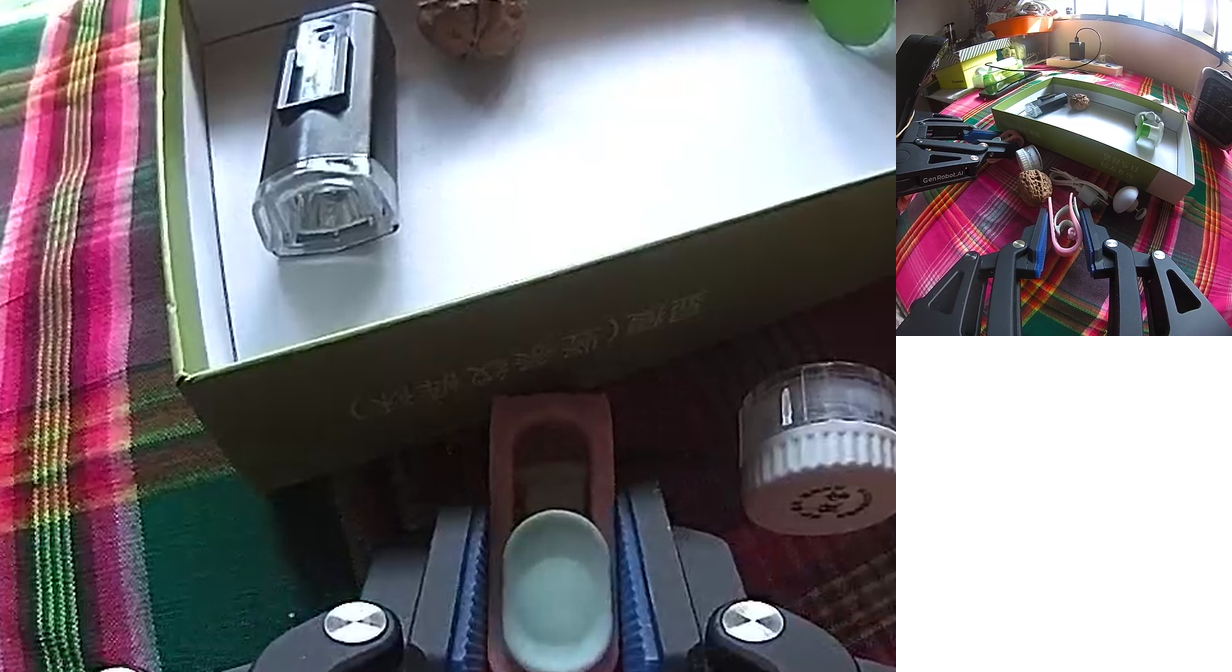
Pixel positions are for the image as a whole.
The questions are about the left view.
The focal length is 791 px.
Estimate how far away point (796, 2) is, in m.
0.220
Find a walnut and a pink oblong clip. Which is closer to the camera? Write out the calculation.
Walnut: at (470, 9), depth: about 18.1 cm
Pink oblong clip: at (550, 413), depth: about 12.0 cm
Depths: 12.0 < 18.1
Closer: pink oblong clip
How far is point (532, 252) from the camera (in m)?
0.158
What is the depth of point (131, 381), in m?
0.139
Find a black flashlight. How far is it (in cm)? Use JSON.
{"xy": [326, 131], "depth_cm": 14.8}
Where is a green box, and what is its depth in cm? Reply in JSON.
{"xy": [653, 323], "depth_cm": 12.7}
